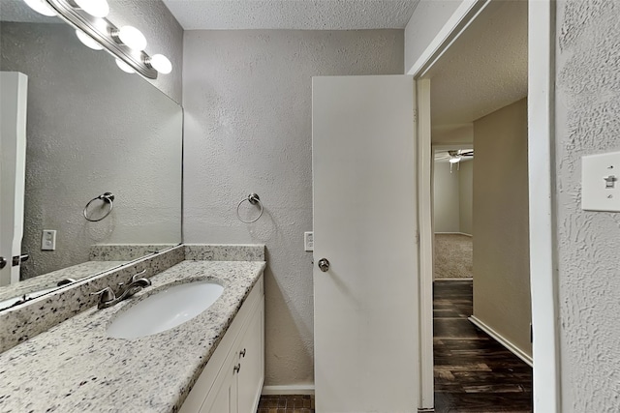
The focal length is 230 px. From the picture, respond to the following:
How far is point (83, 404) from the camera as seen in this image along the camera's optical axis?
0.47 metres

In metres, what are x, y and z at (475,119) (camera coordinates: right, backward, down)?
(1.78, -2.50, -0.94)

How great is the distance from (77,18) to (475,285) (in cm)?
354

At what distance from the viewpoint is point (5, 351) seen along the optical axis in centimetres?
65

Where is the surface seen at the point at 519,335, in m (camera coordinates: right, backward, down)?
(1.81, -2.00, 1.11)

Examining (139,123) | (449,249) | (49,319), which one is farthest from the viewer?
(449,249)

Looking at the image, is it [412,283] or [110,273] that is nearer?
[110,273]

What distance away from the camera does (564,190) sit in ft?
1.76

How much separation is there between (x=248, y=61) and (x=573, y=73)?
1.62 meters

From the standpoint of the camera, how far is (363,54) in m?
1.57

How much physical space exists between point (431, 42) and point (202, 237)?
1.79m

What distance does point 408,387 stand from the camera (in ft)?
4.49

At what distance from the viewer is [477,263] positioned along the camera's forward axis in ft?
8.21

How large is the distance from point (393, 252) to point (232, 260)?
105 centimetres

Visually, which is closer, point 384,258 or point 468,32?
point 468,32

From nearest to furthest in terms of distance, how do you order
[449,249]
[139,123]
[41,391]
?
[41,391] < [139,123] < [449,249]

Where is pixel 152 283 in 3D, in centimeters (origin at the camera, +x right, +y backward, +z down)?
(-79, -117, 39)

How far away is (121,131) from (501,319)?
10.7 ft

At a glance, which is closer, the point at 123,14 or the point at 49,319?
the point at 49,319

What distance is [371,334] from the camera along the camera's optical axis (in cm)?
138

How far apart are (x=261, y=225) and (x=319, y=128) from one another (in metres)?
0.74

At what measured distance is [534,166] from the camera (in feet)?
1.96

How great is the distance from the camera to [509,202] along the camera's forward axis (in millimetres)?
2133
